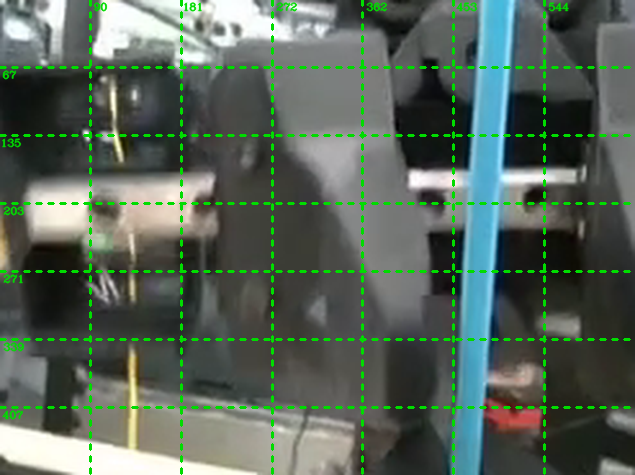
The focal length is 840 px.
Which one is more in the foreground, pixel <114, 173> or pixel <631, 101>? pixel <631, 101>
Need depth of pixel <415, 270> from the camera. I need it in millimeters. 94 mm
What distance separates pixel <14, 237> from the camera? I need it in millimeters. 162 mm
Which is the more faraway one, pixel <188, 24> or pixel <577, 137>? pixel <188, 24>
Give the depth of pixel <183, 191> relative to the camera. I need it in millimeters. 161 mm
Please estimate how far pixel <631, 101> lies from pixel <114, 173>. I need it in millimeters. 96 mm
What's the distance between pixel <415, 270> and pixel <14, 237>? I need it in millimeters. 96 mm
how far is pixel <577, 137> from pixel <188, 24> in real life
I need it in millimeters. 3523 mm
